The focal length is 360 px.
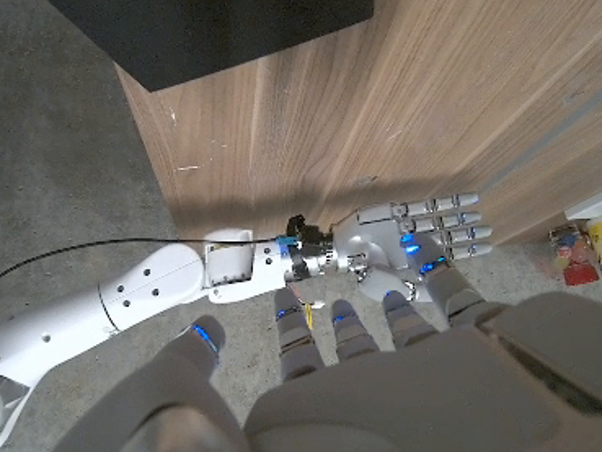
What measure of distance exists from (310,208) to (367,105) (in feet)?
0.721

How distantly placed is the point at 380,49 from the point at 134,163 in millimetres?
813

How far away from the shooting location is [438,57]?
1.057 ft

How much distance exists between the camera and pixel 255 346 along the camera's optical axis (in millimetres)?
859

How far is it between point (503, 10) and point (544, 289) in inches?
39.31

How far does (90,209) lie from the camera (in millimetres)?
887

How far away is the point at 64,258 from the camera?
2.758 feet

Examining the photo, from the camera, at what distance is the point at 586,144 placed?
49.9 cm

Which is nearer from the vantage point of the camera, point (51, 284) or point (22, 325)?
point (22, 325)

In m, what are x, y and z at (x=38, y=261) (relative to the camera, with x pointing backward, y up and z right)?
(-0.827, -0.080, -0.628)

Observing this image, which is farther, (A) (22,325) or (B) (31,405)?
(B) (31,405)

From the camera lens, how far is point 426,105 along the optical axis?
37.5 centimetres

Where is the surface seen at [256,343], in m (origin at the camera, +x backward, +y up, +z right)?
(-0.863, -0.268, -0.110)

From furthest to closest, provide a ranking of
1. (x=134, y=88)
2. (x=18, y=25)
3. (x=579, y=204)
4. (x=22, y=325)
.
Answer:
(x=18, y=25) > (x=579, y=204) > (x=22, y=325) > (x=134, y=88)

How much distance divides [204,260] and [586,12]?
454 mm

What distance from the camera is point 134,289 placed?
44.8 centimetres

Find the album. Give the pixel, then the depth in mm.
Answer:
[188, 10], 219 mm

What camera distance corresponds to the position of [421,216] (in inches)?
20.54
